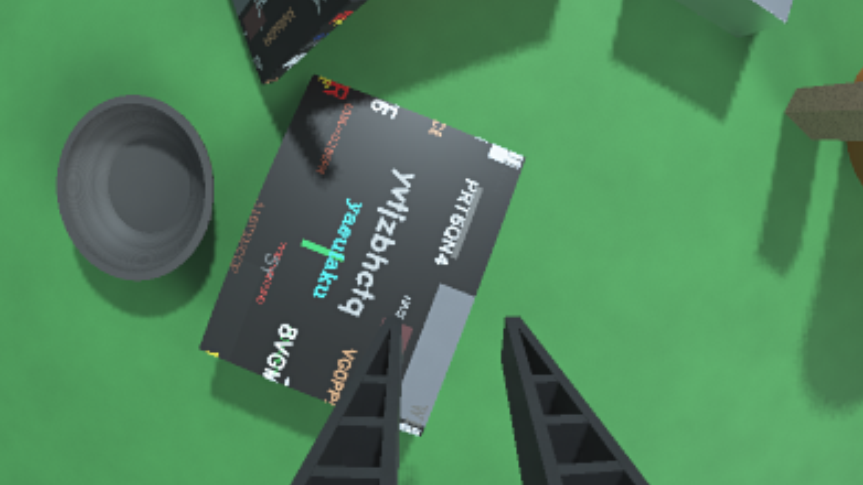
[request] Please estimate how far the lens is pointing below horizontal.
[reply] 80 deg
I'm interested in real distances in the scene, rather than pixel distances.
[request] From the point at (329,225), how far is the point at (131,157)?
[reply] 4in
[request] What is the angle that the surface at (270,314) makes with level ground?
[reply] 17 deg
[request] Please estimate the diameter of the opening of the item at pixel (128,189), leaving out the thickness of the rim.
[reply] 3in
